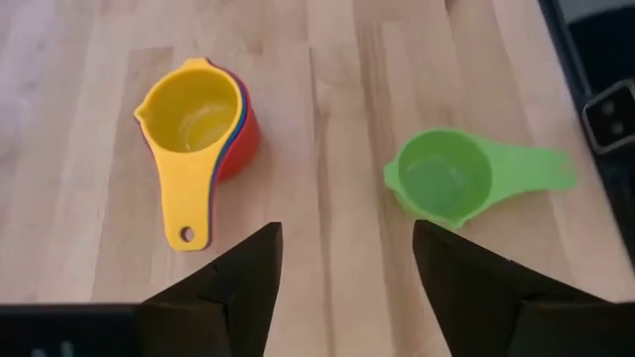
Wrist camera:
Q: Gripper needs to face the yellow measuring cup @ x=189, y=112. What's the shift across and up/down?
A: 12.1 centimeters left and 1.8 centimeters up.
Q: Estimate the left/right move needed to align the gripper with the green cup @ x=454, y=172.
A: Approximately 10.0 centimeters right.
Q: Distance of the green cup @ x=454, y=172 from the lens?
A: Close to 26.3 centimeters.
Q: Suppose you drive the end effector forward by 10 centimeters. Would you still come up short of the yellow measuring cup @ x=189, y=112? Yes or no?
A: Yes
